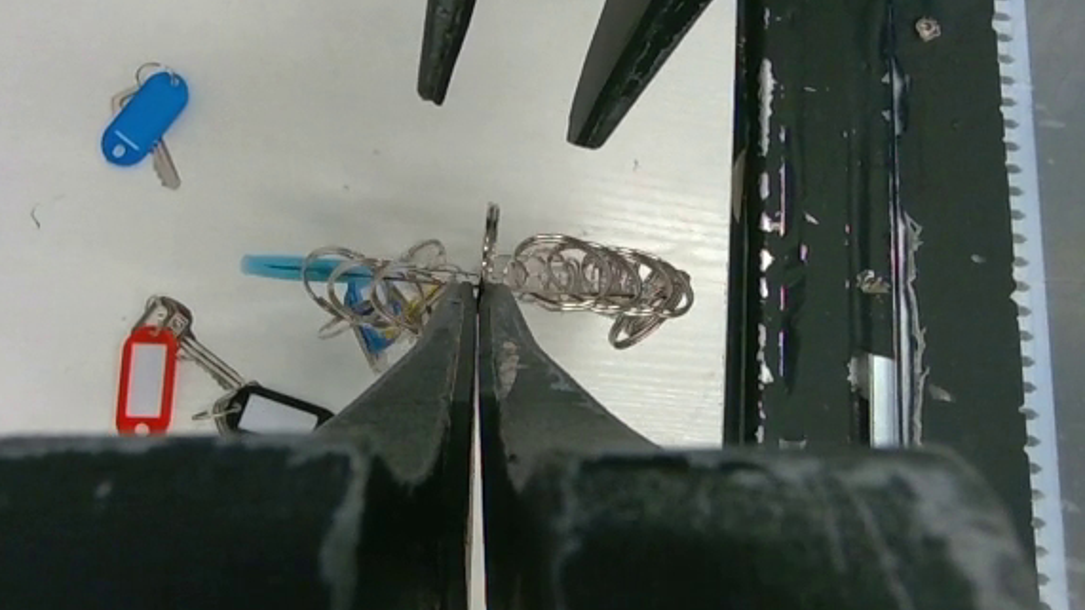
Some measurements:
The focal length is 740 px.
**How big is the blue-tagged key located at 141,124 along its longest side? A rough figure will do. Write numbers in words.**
forty-eight millimetres

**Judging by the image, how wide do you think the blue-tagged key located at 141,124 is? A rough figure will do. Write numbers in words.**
twenty-one millimetres

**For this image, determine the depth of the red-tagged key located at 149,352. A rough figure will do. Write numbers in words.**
three hundred six millimetres

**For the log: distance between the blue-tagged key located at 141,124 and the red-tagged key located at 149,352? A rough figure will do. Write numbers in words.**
one hundred millimetres

